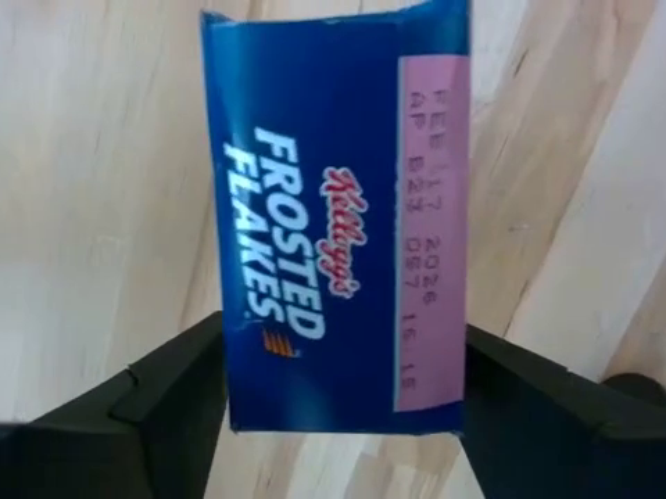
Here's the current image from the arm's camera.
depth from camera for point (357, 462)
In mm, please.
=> About 219 mm
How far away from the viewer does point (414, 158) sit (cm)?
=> About 6.5 cm
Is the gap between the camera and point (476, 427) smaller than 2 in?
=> No
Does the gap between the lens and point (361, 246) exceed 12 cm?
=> No
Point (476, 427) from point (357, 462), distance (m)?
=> About 0.149 m
